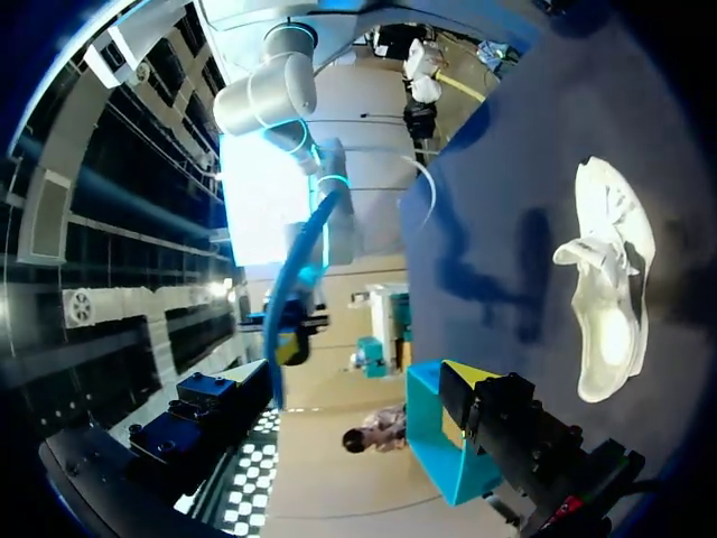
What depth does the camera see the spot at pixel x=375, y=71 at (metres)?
~2.021 metres
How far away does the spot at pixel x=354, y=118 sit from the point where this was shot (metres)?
~2.077 metres
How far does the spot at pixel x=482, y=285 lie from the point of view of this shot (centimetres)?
~51.1 centimetres
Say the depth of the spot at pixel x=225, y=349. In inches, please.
~213.7 inches
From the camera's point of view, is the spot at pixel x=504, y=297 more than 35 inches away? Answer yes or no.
no
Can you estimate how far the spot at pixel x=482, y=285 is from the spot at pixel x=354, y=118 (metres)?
~2.294 metres
